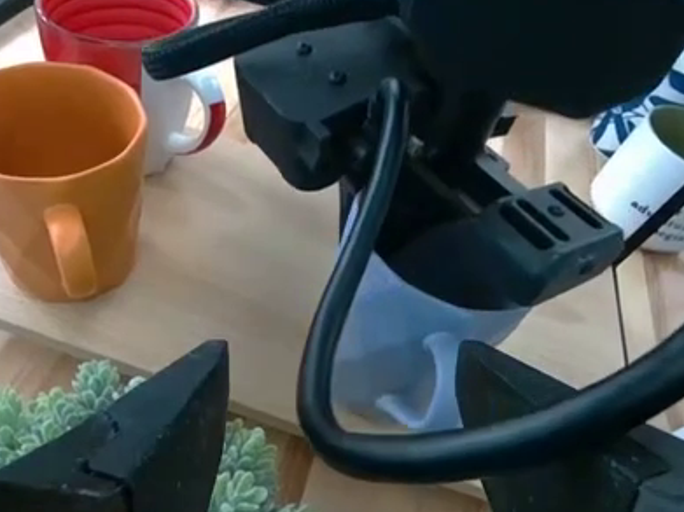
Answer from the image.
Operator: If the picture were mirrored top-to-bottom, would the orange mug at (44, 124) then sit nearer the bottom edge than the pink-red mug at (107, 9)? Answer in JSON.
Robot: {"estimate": "no"}
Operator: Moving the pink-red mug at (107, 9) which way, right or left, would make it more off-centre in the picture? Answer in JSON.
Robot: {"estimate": "left"}
